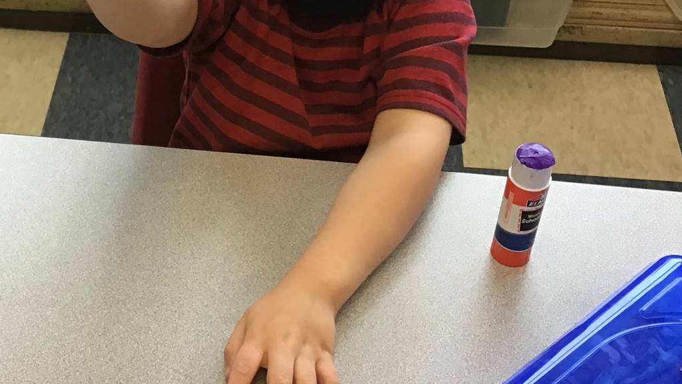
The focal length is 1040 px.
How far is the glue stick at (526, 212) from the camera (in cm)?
65.3
